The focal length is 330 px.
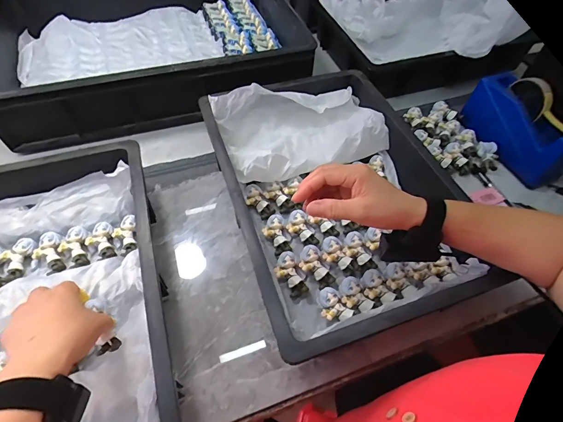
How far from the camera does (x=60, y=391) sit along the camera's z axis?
24.5 centimetres

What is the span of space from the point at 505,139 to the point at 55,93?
28.33 inches

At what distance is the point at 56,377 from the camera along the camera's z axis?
0.247 m

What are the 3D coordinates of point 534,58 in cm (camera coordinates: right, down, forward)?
(41.2, -24.9, 53.5)

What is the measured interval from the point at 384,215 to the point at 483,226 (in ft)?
0.346

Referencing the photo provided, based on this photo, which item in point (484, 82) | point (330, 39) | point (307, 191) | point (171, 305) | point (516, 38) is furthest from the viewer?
point (330, 39)

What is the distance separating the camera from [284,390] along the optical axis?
393 mm

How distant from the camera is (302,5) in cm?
75.8

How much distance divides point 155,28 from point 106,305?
0.649 meters

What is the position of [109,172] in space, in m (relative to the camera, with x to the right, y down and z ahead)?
(-0.258, -0.057, 0.492)

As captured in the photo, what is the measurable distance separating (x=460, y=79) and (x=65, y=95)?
2.248 ft

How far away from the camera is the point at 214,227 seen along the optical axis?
52.4 centimetres

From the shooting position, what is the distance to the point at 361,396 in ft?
1.705

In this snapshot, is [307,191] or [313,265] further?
[313,265]

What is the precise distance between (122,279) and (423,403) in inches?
14.40

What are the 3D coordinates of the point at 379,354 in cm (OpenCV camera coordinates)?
(12.6, 18.4, 42.1)

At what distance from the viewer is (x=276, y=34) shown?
28.23 inches

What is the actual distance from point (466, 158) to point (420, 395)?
407 mm

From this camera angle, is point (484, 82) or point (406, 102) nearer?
point (484, 82)

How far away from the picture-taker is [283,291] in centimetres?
44.9

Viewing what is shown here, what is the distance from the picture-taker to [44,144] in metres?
0.591

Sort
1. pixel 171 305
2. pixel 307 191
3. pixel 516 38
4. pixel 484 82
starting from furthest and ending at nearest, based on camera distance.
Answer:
pixel 516 38, pixel 484 82, pixel 171 305, pixel 307 191
